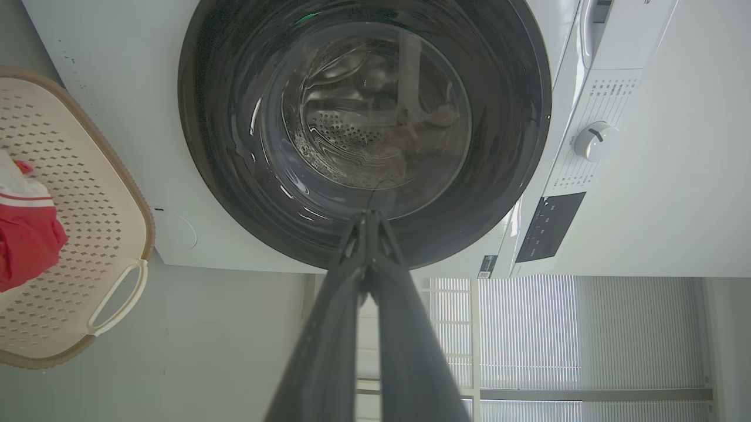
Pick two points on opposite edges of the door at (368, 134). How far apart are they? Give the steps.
Physical size ≈ 49.6 cm
Opposite edges: (184, 134), (545, 134)
Size in the image = 545 - 184 = 361 px
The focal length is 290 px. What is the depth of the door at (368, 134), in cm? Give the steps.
Depth = focal length × physical size / size in the image = 290 × 49.6 / 361 = 39.8 cm
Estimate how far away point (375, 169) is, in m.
0.517
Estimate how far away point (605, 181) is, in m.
0.477
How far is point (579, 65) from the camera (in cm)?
36.8
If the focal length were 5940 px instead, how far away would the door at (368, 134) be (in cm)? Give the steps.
Depth = focal length × physical size / size in the image = 5940 × 49.6 / 361 = 816.1 cm
